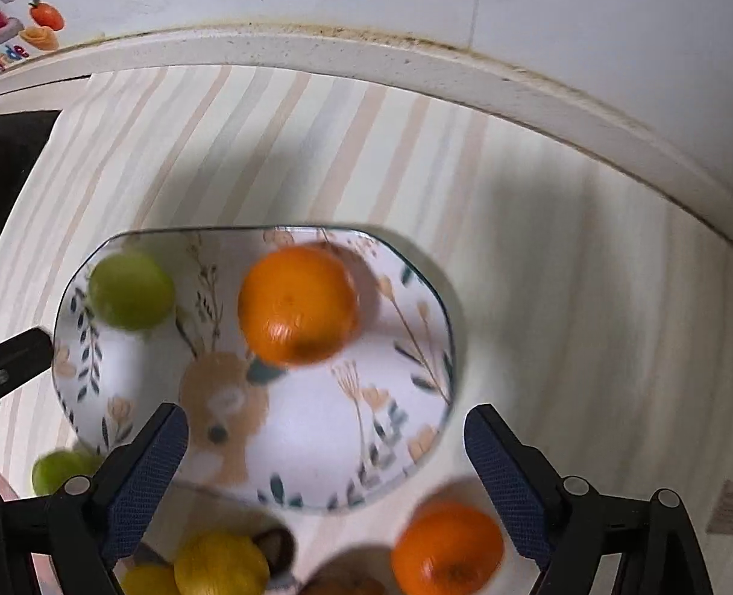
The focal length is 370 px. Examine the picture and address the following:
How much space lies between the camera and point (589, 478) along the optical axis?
190mm

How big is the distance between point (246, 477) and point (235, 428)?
0.031 metres

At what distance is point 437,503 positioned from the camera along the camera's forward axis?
0.195 metres

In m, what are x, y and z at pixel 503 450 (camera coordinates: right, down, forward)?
(0.037, 0.039, 0.087)

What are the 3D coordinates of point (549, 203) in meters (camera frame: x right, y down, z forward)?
(0.127, -0.064, 0.230)

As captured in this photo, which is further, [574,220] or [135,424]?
[574,220]

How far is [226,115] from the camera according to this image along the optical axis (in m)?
0.262

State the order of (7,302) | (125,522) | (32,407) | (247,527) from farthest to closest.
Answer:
(7,302), (32,407), (247,527), (125,522)

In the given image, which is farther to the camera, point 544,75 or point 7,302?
point 7,302

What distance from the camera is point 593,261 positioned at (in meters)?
0.220

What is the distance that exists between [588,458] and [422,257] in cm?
17.1

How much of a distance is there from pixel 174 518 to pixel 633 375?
32.8 centimetres

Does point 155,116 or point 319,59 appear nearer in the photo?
point 319,59

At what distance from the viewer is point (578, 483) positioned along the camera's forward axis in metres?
0.071

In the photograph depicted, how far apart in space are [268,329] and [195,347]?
0.079 m

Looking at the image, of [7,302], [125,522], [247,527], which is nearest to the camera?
[125,522]

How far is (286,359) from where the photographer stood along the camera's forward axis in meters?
0.173

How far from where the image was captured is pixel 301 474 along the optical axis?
0.615 ft

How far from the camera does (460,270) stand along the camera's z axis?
22.4 centimetres

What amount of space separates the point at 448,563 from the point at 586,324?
16.4 cm

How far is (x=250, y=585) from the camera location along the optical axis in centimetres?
15.3

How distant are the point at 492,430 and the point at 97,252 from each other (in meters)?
0.265

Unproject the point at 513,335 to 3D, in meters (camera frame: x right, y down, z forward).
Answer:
(0.090, 0.023, 0.213)
